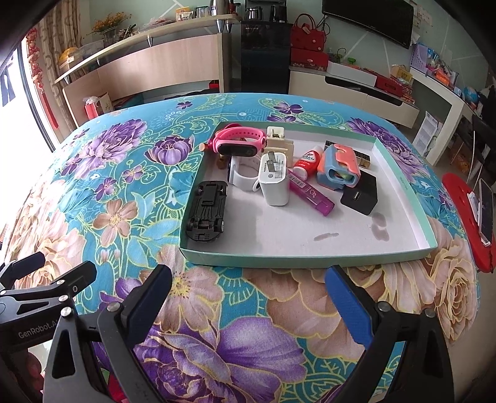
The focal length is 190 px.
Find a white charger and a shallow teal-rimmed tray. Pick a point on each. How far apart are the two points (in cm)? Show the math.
White charger: pixel (274, 183), depth ≈ 17.9 cm
Shallow teal-rimmed tray: pixel (310, 257), depth ≈ 14.7 cm
Difference in the image plane ≈ 7.0 cm
Depth difference = 17.9 - 14.7 = 3.2 cm
Total distance = sqrt(difference in the image plane^2 + depth difference^2) = sqrt(7.0^2 + 3.2^2) = 7.7 cm
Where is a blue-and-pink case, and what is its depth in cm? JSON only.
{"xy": [339, 167], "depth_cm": 18.6}
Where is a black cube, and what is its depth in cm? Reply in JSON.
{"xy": [359, 195], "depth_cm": 19.6}
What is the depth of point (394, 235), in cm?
18.7
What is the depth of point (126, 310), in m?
0.06
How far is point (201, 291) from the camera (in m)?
0.16
